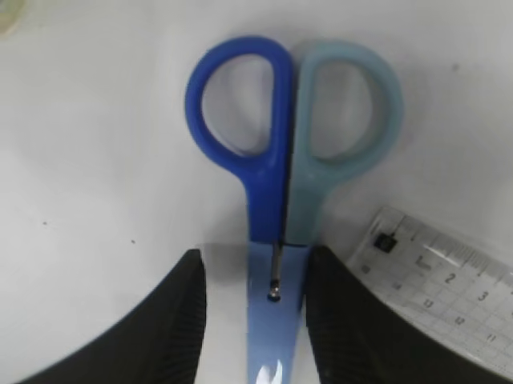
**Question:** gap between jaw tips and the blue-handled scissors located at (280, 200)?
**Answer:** Roughly 26 mm

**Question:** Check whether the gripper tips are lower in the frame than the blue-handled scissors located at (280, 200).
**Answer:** Yes

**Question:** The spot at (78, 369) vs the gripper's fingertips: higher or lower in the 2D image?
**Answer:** Lower

